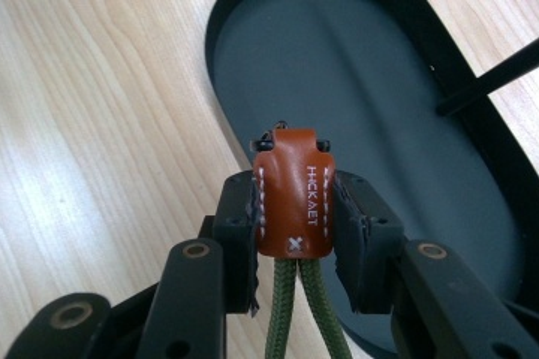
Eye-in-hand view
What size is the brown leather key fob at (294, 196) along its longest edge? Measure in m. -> 0.037
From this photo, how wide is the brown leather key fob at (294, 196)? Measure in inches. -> 0.9
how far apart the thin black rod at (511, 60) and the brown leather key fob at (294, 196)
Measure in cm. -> 15.3
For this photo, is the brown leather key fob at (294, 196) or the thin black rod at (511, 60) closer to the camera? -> brown leather key fob
